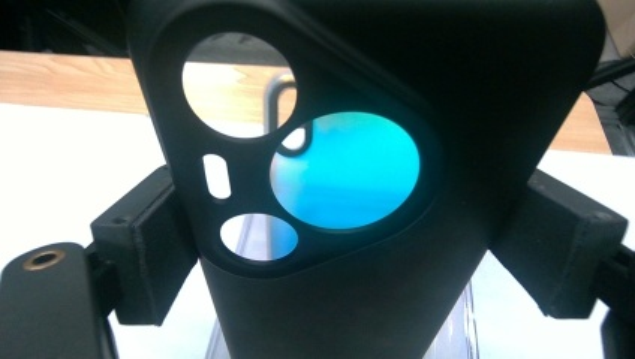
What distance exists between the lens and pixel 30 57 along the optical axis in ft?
1.31

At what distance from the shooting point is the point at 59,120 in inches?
12.05

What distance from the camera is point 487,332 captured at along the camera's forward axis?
0.18m

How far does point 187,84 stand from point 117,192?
0.15 metres

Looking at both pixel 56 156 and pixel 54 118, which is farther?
pixel 54 118

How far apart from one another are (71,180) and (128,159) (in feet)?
0.15

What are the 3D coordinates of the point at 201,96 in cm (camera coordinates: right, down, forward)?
(-12.2, -8.7, 34.2)

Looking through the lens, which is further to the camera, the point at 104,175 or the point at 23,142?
the point at 23,142

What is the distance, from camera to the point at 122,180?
0.863ft

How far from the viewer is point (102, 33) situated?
1231mm

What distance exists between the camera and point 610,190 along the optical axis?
0.23 m

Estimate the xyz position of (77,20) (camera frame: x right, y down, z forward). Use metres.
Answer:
(-0.877, -0.583, 1.181)

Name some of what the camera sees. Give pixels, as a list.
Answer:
- black phone case (375,186)

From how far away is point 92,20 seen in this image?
1187mm

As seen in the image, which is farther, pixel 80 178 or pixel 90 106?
pixel 90 106

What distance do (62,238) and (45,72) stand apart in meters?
0.26

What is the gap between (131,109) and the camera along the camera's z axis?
0.34 m

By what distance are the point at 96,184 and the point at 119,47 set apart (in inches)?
50.95
